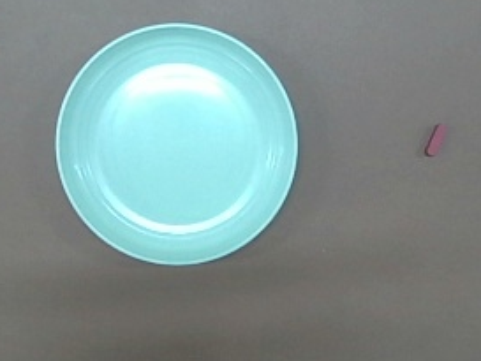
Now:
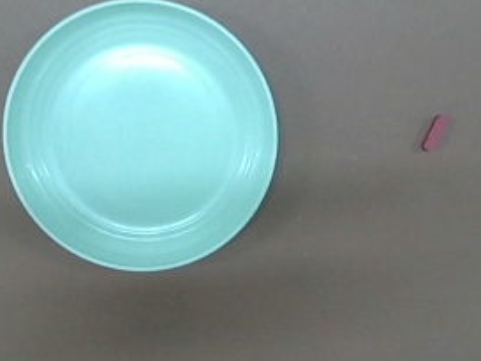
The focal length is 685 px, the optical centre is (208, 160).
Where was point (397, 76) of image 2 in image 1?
[401, 90]
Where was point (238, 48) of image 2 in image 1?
[262, 65]
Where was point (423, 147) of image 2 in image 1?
[426, 152]
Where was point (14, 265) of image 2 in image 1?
[62, 262]
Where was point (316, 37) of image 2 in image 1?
[329, 57]
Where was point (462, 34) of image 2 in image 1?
[457, 52]
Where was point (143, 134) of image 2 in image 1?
[178, 143]
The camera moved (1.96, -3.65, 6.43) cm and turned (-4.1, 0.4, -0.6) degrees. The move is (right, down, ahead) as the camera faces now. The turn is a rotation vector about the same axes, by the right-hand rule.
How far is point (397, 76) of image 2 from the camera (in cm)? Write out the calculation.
In image 1: (401, 90)
Lens distortion: small
With the camera's turn undone = (401, 90) rotated by (4.1, -0.4, 0.6) degrees = (399, 42)
Disparity in y = 42 - 76 = -34 px
Pixels from centre = 42 - 160 = -118 px
Depth = (focal length * move down - pixels from centre * move ahead) / disparity = (685 * (-3.65) - (-118) * 6.43) / (-34) = (-2500.25 - (-758.74)) / (-34) = -1741.51 / (-34) = 51.2 cm
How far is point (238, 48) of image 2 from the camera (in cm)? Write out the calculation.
In image 1: (262, 65)
Lens distortion: small
With the camera's turn undone = (262, 65) rotated by (4.1, -0.4, 0.6) degrees = (259, 15)
Disparity in y = 15 - 48 = -33 px
Pixels from centre = 15 - 160 = -145 px
Depth = (focal length * move down - pixels from centre * move ahead) / disparity = (685 * (-3.65) - (-145) * 6.43) / (-33) = (-2500.25 - (-932.35)) / (-33) = -1567.9 / (-33) = 47.5 cm
